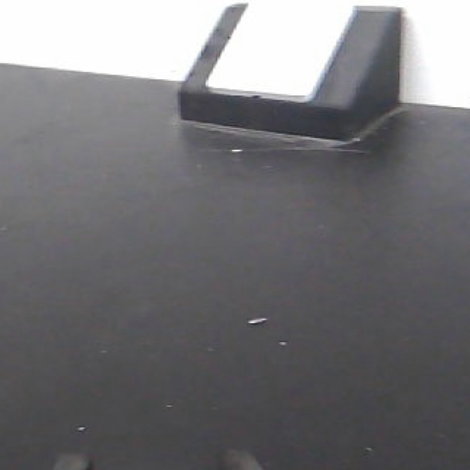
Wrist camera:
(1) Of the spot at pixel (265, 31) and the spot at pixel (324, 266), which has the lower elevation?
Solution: the spot at pixel (324, 266)
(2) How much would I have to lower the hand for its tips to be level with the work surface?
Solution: 4.0 inches
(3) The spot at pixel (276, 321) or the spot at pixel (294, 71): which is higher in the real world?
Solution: the spot at pixel (294, 71)
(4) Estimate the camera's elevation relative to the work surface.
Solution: 7.6 inches
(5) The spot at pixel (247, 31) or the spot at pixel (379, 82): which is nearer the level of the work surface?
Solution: the spot at pixel (379, 82)
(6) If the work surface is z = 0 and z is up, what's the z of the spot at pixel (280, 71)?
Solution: 1.5 inches
